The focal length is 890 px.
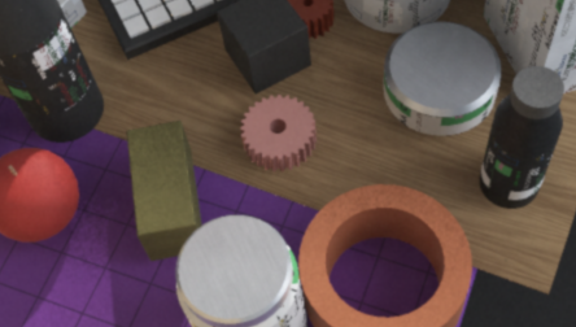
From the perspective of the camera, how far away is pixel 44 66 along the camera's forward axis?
1.994 feet

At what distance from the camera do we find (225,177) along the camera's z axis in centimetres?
66.4

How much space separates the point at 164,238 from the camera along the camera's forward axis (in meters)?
0.605

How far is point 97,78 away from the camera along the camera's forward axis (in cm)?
71.5

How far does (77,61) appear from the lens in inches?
25.07

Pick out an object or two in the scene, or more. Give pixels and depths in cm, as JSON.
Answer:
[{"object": "cube", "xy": [265, 38], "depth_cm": 65.9}, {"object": "bottle", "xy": [523, 138], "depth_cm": 55.4}, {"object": "block", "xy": [162, 188], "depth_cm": 61.1}]

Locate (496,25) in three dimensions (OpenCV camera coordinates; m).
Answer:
(0.162, -0.107, 0.695)

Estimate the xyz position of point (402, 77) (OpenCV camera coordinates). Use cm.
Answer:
(8.4, -6.3, 65.2)

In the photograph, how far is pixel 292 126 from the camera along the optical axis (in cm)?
65.7

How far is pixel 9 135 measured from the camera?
0.696m

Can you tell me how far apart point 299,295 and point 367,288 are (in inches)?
3.87

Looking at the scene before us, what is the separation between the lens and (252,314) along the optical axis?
1.608ft

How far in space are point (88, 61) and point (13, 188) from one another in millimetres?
159
